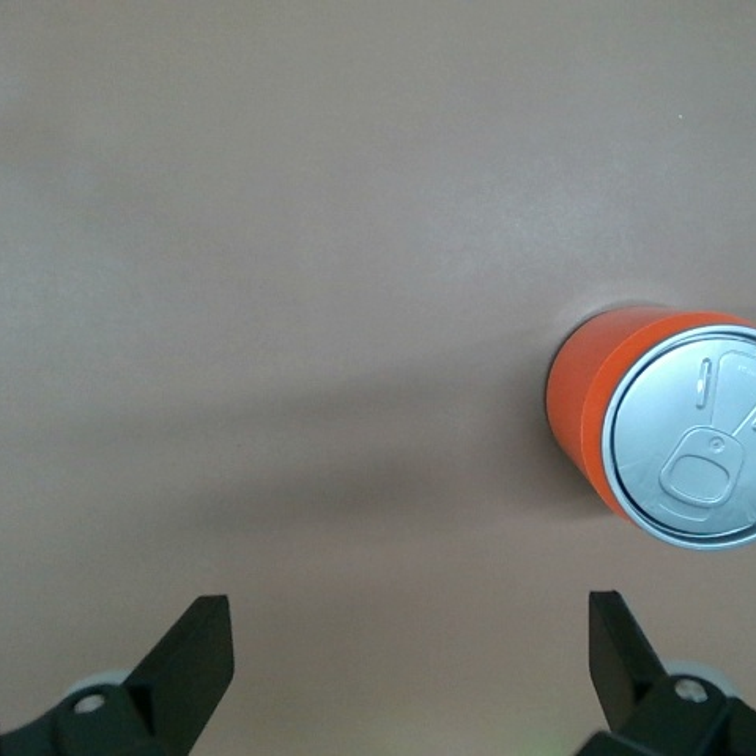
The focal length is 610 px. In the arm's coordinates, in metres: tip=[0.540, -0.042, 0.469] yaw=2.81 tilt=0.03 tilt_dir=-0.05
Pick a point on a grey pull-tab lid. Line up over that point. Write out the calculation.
Grey pull-tab lid: pixel (718, 424)
Going straight down, the gripper lands at: (451, 380)
Offset right in the picture ≈ 0.196 m
Offset up in the picture ≈ -0.009 m
Picture right, in the arm's axes = (cos(yaw), sin(yaw)) = (cos(2.81), sin(2.81)) = (-0.946, 0.326)
Picture up, in the arm's axes = (-sin(yaw), cos(yaw)) = (-0.326, -0.946)
Move = offset right · picture right + offset up · picture up = 0.196 · (-0.946, 0.326) + (-0.009) · (-0.326, -0.946) = (-0.182, 0.072) m
Goal = tip + move = (0.540, -0.042) + (-0.182, 0.072) = (0.358, 0.030) m
Length of the move = √((-0.182)² + 0.072²) = 0.196 m
Already lined up (within 0.02 m)? 0.196 ≥ 0.02, so no
